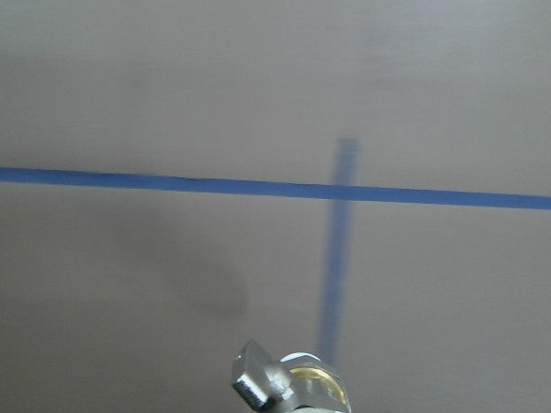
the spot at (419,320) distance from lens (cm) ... 30.2
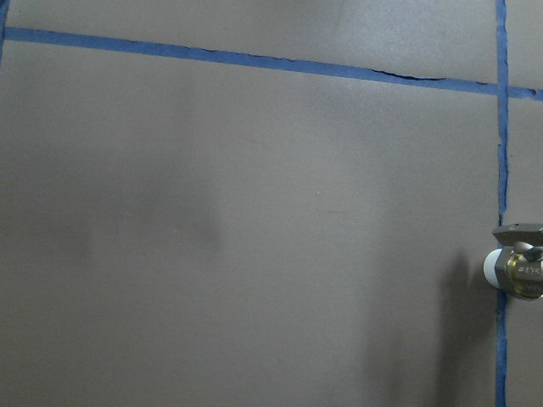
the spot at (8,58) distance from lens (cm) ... 28.7
